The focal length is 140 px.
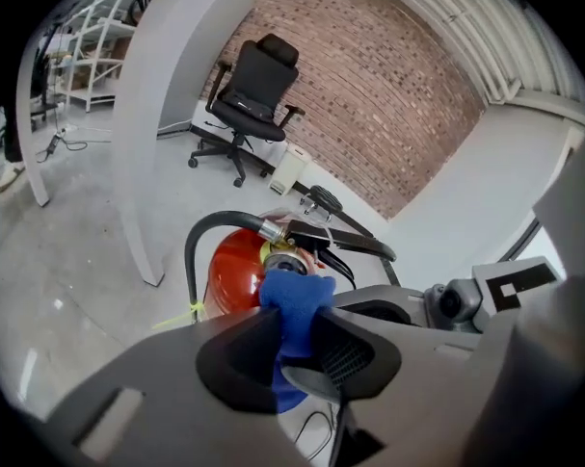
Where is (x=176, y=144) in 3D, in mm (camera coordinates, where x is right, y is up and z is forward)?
(-958, 740, 911)

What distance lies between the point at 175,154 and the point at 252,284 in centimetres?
124.8

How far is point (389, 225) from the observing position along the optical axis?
1.682m

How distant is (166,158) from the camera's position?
2.428 feet

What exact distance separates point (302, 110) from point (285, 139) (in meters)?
0.483

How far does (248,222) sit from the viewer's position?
4.76 inches

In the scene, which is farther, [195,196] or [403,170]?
[403,170]

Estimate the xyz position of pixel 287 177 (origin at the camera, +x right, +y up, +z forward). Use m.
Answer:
(-0.039, 0.449, 1.126)

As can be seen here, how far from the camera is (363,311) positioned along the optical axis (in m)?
0.107

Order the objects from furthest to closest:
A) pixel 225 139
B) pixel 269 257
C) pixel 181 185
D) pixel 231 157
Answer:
pixel 225 139 → pixel 231 157 → pixel 181 185 → pixel 269 257

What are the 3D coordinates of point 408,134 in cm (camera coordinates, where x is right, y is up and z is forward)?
(118.7, 102.8, 109.4)

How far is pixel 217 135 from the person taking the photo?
1.228 m

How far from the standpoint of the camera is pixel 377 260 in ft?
4.839

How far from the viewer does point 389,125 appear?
108.8 centimetres

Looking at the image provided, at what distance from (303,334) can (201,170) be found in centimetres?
111.8

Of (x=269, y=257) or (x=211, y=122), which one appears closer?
(x=269, y=257)

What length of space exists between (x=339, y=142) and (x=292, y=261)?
1.555 meters

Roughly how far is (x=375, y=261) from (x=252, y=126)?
1615 millimetres

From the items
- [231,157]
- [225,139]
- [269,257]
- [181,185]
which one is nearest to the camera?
[269,257]

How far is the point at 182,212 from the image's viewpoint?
58.1 cm

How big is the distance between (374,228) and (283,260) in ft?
6.568

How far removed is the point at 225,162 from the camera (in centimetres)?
110.9

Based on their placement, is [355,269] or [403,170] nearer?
[355,269]
